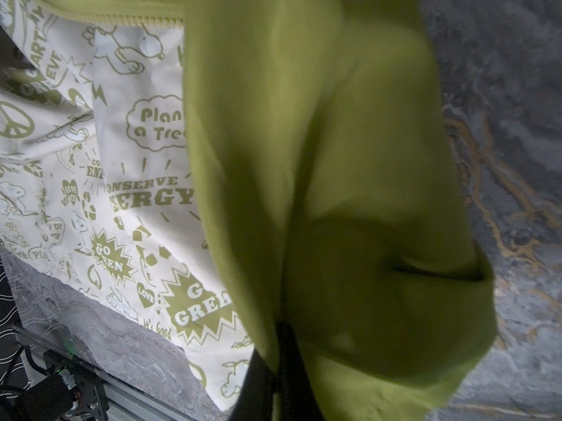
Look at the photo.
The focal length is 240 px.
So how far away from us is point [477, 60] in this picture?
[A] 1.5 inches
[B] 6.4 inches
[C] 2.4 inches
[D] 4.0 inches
D
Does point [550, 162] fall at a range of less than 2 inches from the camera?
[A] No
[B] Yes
A
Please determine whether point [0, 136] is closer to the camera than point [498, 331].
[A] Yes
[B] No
B
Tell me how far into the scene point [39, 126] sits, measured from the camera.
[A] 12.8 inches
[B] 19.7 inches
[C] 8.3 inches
C
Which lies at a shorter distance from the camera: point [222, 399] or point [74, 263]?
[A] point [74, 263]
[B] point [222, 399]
B
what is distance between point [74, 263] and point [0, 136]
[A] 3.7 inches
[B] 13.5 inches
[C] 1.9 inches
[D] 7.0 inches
D
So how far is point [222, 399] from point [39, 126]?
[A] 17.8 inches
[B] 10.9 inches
B
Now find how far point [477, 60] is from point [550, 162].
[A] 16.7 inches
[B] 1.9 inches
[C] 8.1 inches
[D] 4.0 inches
B
